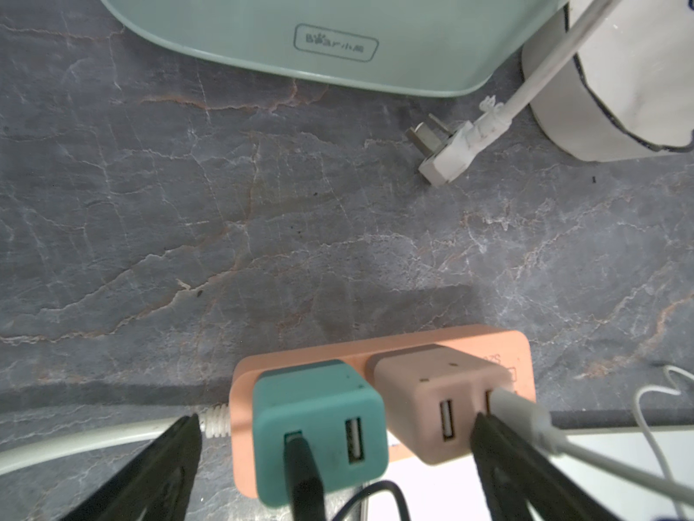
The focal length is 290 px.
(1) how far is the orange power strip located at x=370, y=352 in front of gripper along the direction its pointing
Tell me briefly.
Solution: Around 4.3 cm forward.
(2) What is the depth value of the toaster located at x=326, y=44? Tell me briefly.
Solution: Approximately 13.5 cm.
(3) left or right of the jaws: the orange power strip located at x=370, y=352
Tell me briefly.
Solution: Going by the photo, right.
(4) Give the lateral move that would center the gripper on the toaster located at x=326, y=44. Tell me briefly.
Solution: Around 0.3 cm to the left.
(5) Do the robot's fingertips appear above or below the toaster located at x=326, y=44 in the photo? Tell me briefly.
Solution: In the photo, the robot's fingertips are below the toaster located at x=326, y=44.
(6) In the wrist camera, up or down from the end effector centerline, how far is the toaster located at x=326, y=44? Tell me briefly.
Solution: Jog 11.2 cm up.
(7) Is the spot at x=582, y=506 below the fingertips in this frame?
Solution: Yes.
